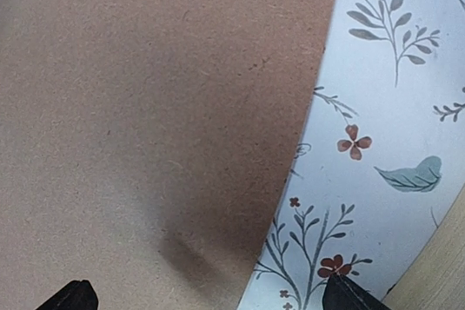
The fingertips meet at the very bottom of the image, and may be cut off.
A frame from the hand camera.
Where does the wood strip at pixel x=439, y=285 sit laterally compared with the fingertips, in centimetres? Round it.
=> Right by 9 cm
